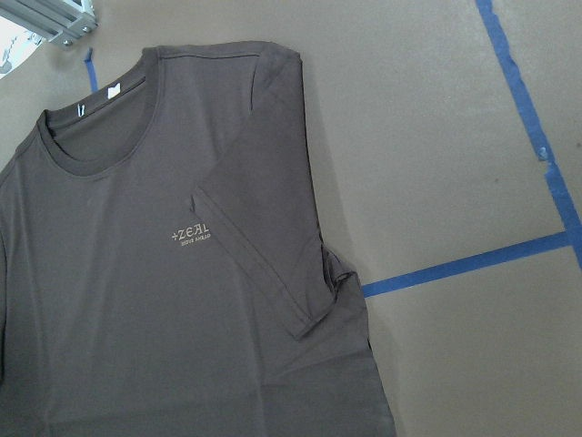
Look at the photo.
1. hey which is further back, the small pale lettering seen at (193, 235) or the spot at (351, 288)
The small pale lettering seen at (193, 235)
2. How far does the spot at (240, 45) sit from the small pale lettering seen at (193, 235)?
Approx. 19.0 cm
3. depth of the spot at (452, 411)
Approx. 30.0 cm
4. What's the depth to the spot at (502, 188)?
Approx. 30.0 cm
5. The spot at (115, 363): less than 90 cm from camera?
Yes
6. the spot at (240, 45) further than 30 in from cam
No
